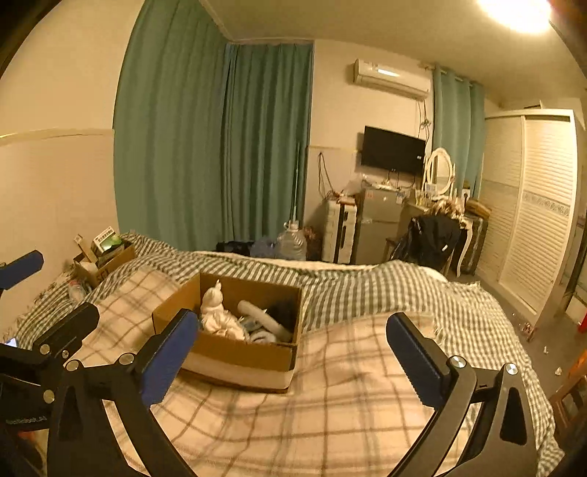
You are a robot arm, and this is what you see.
distance from camera to point (232, 189)?
a: 7.9 ft
b: 3.9 ft
c: 1.9 ft
-> a
What is the true 3D distance from point (141, 114) to point (266, 108)?
a: 9.5 ft
b: 18.0 ft
c: 5.0 ft
-> c
For point (422, 361) and point (250, 153), which is farther from the camera?
a: point (422, 361)
b: point (250, 153)
-> b
depth of point (141, 113)
a: 2.9 ft
b: 4.8 ft
-> a
What's the range from the camera to point (141, 114)?
a: 1.9 ft
b: 2.9 ft
-> b
distance camera point (266, 108)
a: 6.9 ft
b: 3.6 ft
c: 13.4 ft
-> a
What is the depth value of point (393, 179)?
a: 7.3 ft
b: 4.0 ft
-> a
